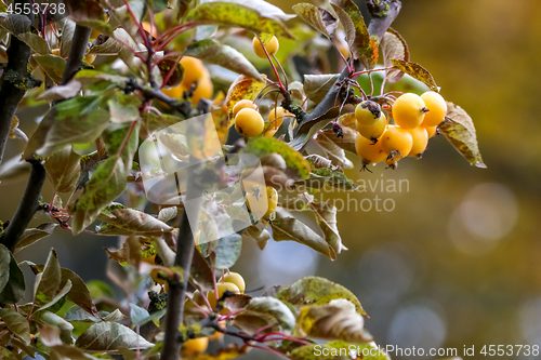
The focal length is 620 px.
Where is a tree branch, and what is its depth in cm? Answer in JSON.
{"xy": [183, 260], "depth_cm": 35.3}
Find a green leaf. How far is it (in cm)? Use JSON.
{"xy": [106, 178], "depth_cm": 35.7}
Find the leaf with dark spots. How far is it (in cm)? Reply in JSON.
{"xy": [317, 293], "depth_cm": 40.1}
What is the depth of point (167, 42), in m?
0.36
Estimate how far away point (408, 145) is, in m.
0.48
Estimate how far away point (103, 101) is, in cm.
35.7
